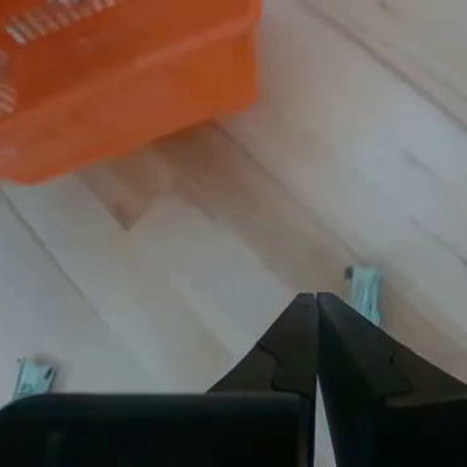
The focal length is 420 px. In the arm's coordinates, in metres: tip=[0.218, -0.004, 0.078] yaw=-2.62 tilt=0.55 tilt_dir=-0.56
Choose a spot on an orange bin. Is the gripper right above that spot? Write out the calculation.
Orange bin: pixel (96, 90)
Going straight down, the gripper lands at: (353, 300)
Error right in the image ≈ -0.082 m
Error up in the image ≈ 0.077 m
Image right, in the arm's axes = (cos(yaw), sin(yaw)) = (cos(-2.62), sin(-2.62)) = (-0.867, -0.498)
Image up, in the arm's axes = (-sin(yaw), cos(yaw)) = (0.498, -0.867)
Move = error right × image right + error up × image up = -0.082 × (-0.867, -0.498) + 0.077 × (0.498, -0.867) = (0.109, -0.026) m
Goal = tip + move = (0.218, -0.004) + (0.109, -0.026) = (0.327, -0.030) m
Distance to move = √(0.109² + (-0.026)²) = 0.112 m
Lined up (within 0.02 m)? 0.112 ≥ 0.02, so no
